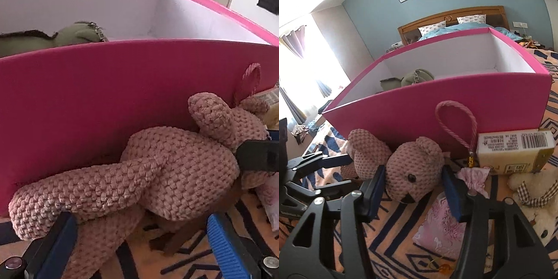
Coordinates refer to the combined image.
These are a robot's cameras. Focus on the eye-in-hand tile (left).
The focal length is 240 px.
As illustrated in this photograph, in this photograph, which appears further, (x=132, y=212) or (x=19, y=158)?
(x=132, y=212)

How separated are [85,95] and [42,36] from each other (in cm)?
14.2

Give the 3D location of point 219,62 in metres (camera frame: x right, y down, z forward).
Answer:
(0.052, -0.051, 0.144)

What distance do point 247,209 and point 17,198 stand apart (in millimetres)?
167

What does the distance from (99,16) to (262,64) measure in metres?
0.239

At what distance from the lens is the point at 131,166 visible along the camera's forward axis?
118 millimetres

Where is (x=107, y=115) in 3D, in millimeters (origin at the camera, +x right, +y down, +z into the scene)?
(-16, -13, 123)

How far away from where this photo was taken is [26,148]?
0.348 feet

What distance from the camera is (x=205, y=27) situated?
0.979 feet

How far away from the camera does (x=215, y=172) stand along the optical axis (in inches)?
4.79

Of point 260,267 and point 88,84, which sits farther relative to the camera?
point 88,84

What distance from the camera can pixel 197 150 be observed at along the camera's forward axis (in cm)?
12.4

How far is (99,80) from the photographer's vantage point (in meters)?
0.104

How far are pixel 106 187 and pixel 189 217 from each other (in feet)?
0.159

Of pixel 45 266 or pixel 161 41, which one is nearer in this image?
pixel 45 266

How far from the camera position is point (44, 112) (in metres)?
0.098

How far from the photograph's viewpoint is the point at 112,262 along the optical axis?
129 millimetres
